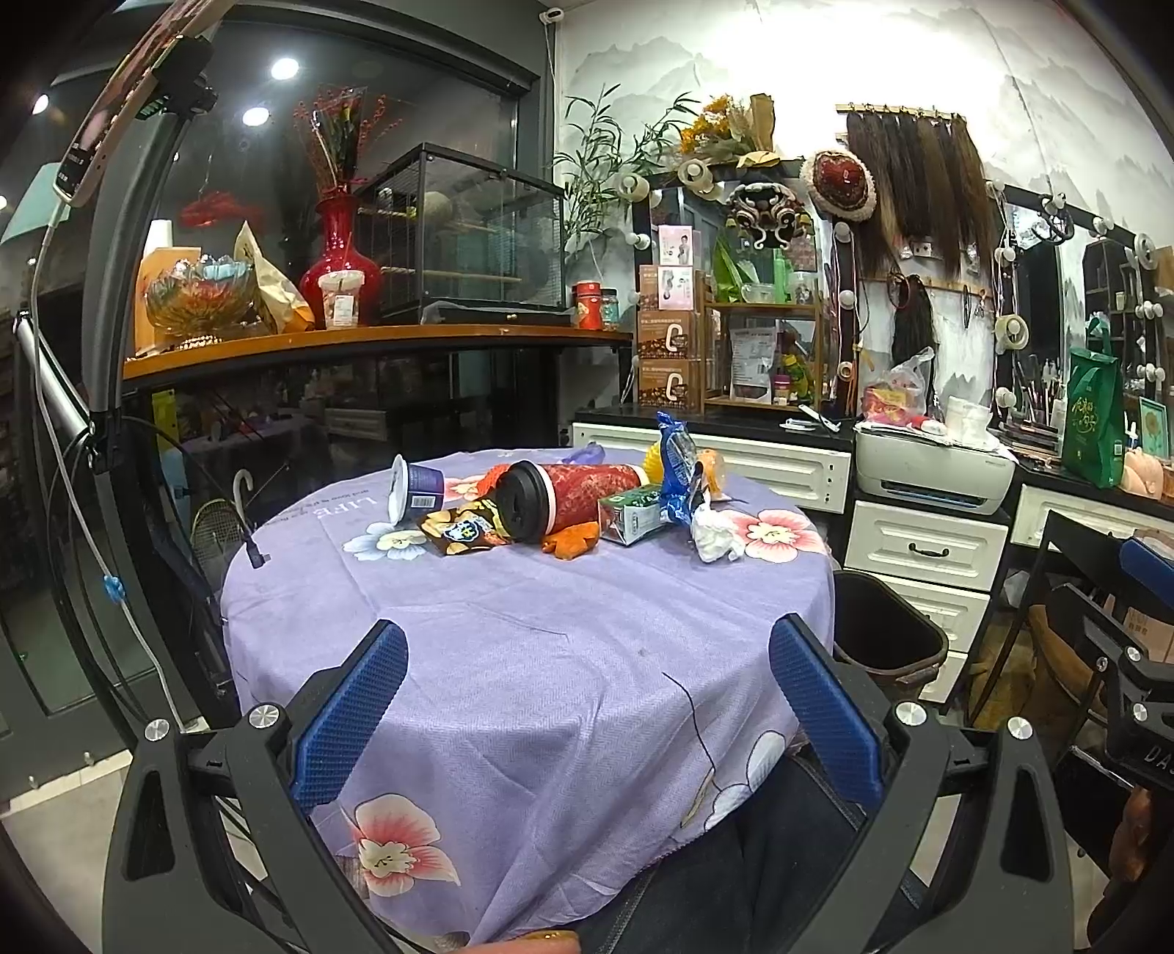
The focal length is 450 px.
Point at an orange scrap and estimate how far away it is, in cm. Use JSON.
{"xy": [574, 544], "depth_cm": 45.9}
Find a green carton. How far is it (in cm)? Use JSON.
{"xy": [632, 518], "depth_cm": 47.2}
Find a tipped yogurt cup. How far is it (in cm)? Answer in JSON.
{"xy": [415, 490], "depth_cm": 52.7}
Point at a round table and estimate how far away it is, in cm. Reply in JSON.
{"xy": [529, 661], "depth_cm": 29.5}
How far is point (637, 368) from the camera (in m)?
1.473
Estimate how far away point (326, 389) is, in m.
2.208
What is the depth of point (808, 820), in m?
0.293
